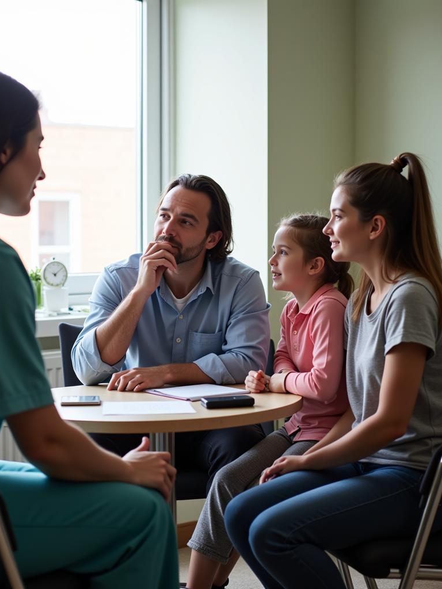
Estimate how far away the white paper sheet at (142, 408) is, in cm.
175.9
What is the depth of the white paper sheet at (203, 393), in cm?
199.2
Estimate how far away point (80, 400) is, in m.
1.864
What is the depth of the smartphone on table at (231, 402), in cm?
178.5
